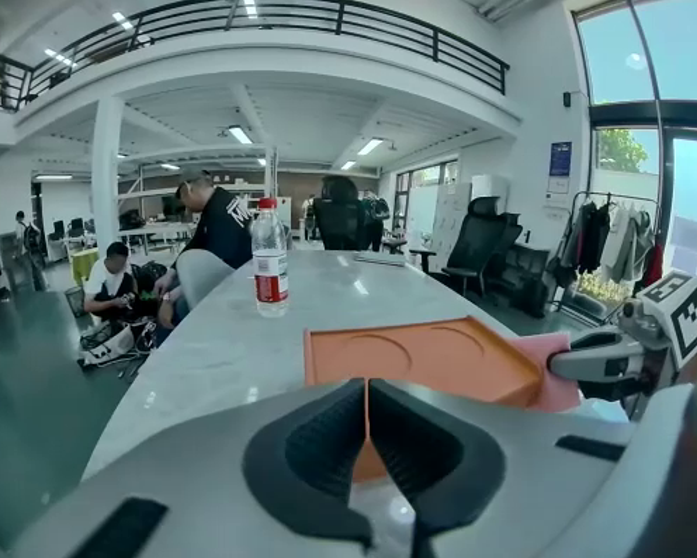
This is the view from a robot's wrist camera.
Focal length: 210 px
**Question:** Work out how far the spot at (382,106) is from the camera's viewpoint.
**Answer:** That's 94.2 in.

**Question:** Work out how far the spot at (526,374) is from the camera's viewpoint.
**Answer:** That's 6.9 in.

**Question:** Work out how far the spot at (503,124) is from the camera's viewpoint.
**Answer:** That's 84.0 in.

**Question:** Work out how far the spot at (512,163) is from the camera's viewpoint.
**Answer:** That's 94.2 in.

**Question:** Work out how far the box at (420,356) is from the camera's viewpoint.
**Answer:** That's 8.5 in.

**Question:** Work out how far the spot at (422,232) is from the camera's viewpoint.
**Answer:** That's 173.1 in.

